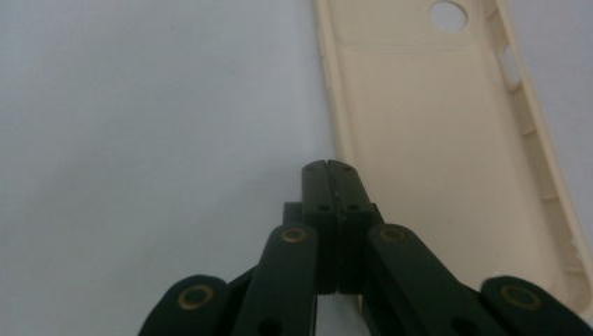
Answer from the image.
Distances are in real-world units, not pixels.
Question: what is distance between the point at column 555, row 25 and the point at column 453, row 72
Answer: I get 70 mm.

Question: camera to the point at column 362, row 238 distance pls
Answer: Roughly 75 mm.

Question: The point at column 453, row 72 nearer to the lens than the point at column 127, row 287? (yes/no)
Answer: No.

